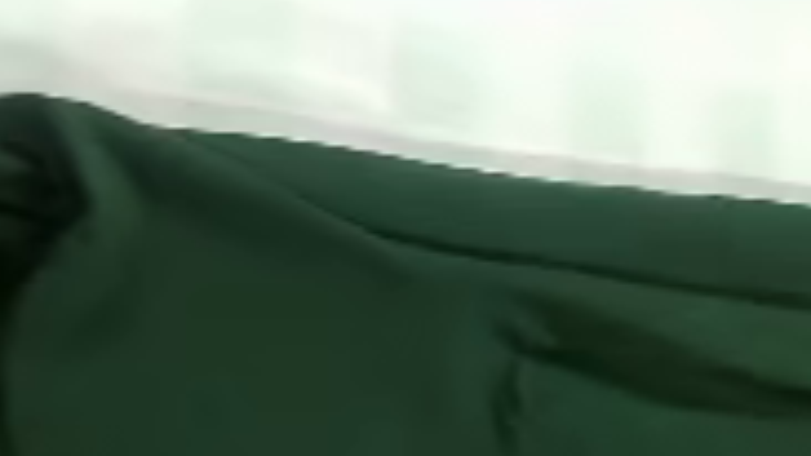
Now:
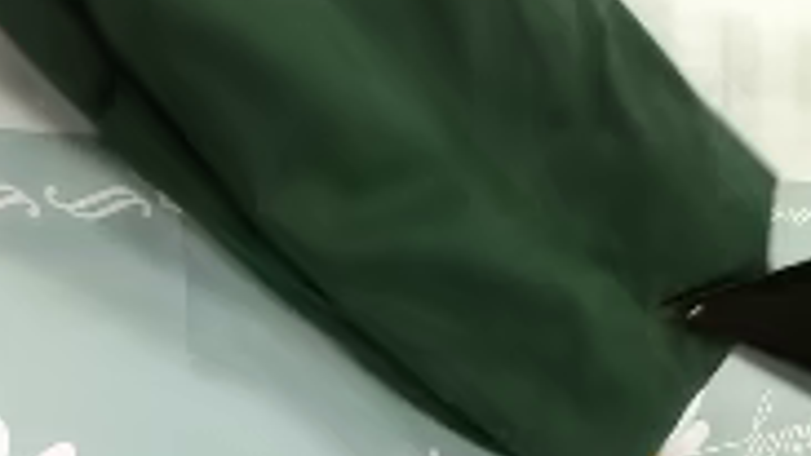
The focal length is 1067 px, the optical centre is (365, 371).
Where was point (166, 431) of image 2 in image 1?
out of view
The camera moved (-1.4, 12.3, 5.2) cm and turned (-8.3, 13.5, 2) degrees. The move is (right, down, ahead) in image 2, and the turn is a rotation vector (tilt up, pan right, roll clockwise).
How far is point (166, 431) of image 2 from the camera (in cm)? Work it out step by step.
In image 1: out of view, so can't triangulate
Depth ≈ 31.0 cm
